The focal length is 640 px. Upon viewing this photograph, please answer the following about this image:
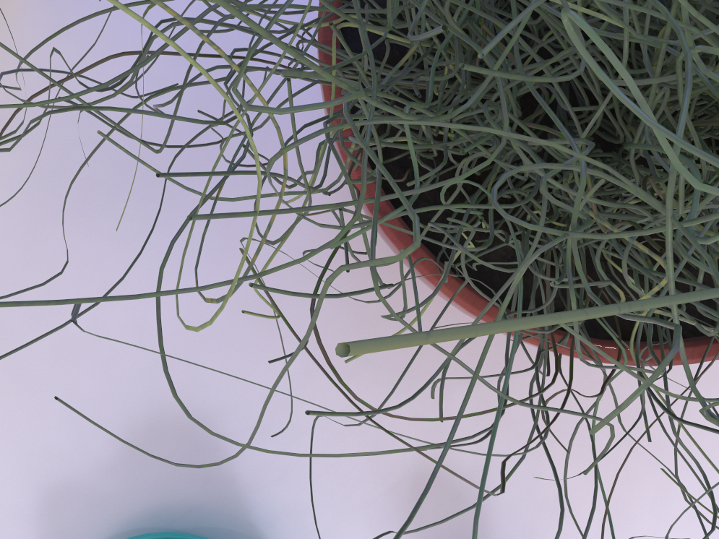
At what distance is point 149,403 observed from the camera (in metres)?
0.33

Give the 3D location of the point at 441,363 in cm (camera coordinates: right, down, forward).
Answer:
(4, 5, 33)

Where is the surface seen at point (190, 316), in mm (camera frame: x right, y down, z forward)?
(-88, 25, 332)

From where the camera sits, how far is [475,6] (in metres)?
0.20

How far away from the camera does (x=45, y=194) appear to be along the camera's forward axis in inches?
13.0

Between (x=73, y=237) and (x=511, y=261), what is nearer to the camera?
(x=511, y=261)

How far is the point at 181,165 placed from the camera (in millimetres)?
331

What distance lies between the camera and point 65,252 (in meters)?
0.33

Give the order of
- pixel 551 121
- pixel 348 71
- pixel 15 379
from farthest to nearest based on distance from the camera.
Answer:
pixel 15 379 → pixel 551 121 → pixel 348 71

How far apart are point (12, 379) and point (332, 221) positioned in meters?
0.18

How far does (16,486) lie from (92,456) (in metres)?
0.04

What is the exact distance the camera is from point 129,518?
13.0 inches

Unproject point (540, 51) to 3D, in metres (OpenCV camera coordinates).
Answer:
(0.07, -0.08, 0.23)

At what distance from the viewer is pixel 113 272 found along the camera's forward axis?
0.33 metres

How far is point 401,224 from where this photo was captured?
22cm

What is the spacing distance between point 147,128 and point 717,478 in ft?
1.14

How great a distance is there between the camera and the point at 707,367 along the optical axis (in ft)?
0.67

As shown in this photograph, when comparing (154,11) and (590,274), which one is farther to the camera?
(154,11)

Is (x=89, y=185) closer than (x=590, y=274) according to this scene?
No

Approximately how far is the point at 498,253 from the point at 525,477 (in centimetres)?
15

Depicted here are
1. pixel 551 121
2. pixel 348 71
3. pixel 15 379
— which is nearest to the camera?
pixel 348 71

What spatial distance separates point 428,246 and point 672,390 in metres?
0.18

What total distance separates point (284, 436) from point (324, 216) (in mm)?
116
